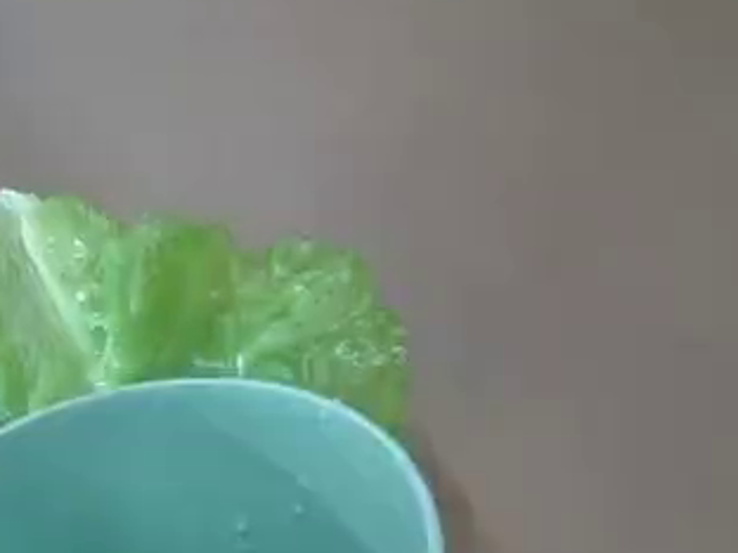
depth from camera for point [150, 320]
[cm] A rough figure will do.
=> 23
In this picture, how far from the camera is point [353, 440]? [cm] A rough figure will do.
=> 12
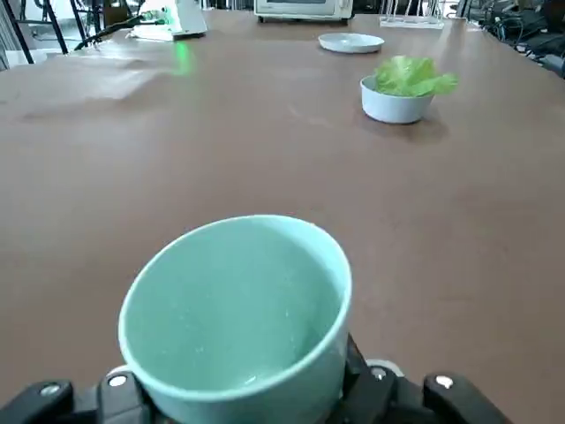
depth from camera for point [64, 284]
[cm] A rough figure will do.
=> 27
In this picture, how far from the camera is point [152, 169]? [cm] A rough figure will do.
=> 41
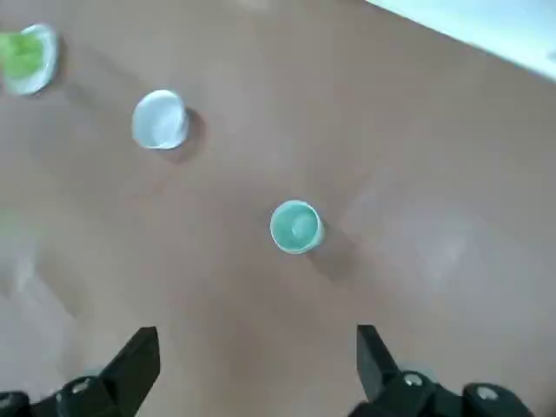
depth from camera for point [489, 202]
[cm] A rough figure will do.
=> 50
In this picture, how far from the camera is point [540, 267]? [cm] A rough figure will do.
=> 46
